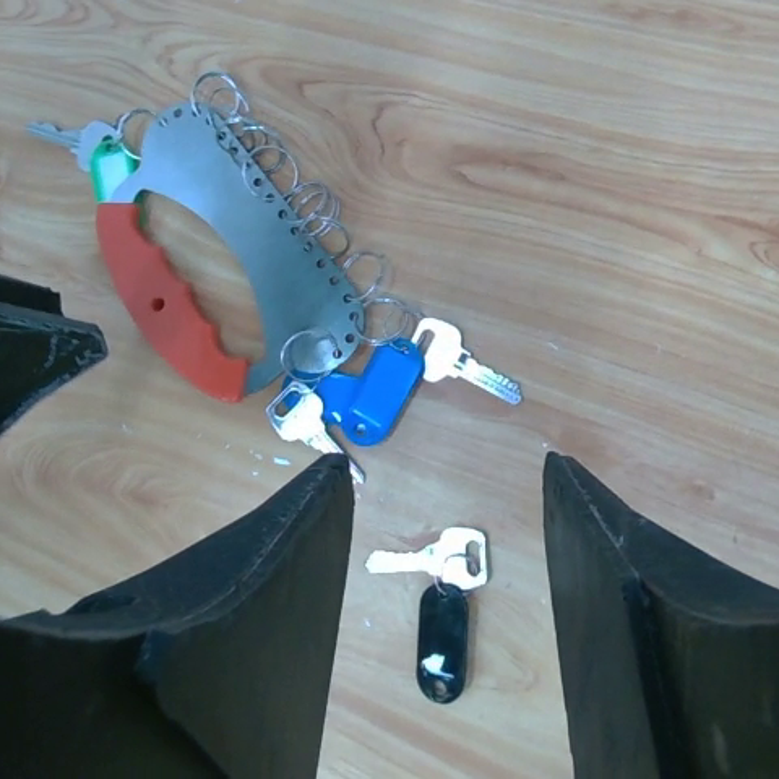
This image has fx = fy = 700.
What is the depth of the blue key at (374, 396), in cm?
30.3
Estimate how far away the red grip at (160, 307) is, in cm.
33.3
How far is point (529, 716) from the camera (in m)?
0.28
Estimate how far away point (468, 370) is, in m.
0.29
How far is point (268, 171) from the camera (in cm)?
31.6
